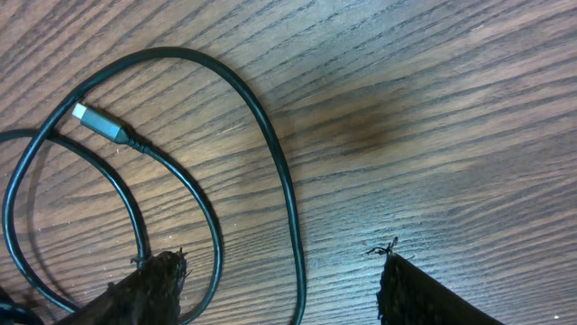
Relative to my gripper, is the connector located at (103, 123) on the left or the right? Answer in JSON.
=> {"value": "left"}
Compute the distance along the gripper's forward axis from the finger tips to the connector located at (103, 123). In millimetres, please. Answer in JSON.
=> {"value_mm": 73}
